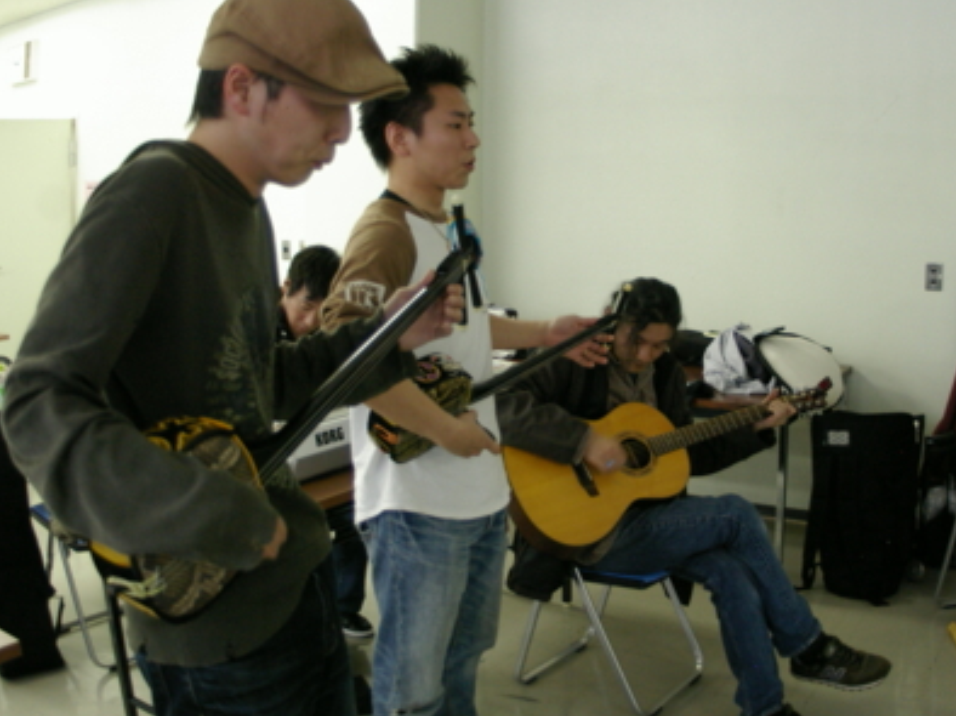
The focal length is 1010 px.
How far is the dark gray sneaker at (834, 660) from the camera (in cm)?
268.0
